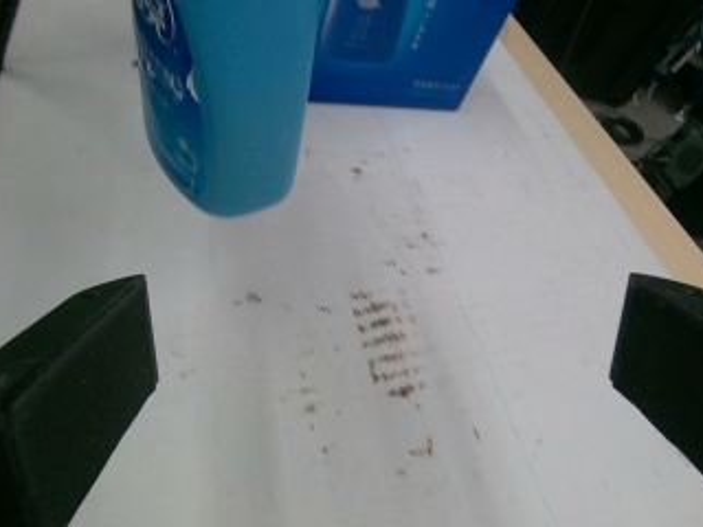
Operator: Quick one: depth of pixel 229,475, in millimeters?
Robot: Approx. 228 mm
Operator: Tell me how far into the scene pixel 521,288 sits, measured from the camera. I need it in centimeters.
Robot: Approx. 34.7 cm
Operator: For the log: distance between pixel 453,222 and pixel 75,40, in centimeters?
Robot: Approx. 34.7 cm
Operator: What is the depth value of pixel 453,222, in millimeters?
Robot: Approx. 370 mm
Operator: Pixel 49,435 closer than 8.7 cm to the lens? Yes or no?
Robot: Yes
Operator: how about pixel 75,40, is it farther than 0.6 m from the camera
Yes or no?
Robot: No
